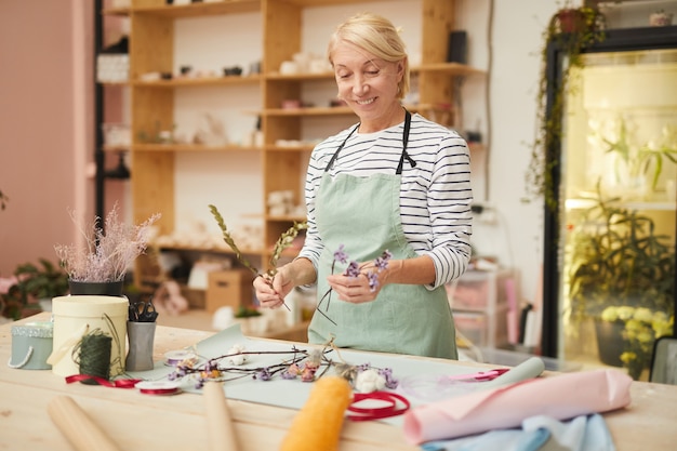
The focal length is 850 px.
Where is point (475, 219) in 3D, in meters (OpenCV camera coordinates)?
(0.79, -0.04, 4.88)

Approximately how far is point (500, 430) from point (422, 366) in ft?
1.61

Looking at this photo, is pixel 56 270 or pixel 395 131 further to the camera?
pixel 56 270

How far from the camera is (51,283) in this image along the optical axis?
459cm

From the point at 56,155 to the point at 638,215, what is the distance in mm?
3738

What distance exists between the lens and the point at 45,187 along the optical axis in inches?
221

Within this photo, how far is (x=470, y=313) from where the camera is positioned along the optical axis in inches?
181

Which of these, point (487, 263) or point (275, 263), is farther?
point (487, 263)

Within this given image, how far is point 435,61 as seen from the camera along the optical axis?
4.75 m

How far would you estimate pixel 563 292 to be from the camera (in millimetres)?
4391

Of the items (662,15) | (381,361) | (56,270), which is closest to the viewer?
(381,361)

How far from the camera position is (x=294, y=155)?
5367mm

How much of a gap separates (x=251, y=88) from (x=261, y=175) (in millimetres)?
580

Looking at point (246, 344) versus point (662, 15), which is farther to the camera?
point (662, 15)

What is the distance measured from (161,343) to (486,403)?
101cm

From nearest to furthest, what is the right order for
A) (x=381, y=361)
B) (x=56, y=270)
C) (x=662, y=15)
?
(x=381, y=361), (x=662, y=15), (x=56, y=270)

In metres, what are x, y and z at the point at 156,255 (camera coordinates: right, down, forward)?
(-1.20, 0.20, 5.56)

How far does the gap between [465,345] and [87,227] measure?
8.71 ft

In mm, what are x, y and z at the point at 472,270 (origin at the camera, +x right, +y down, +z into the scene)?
(727, 247, 4602)

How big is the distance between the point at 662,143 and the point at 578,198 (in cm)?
49

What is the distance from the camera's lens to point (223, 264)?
5434 millimetres

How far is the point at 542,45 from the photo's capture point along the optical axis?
4.67 m

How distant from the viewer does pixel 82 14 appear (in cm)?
583
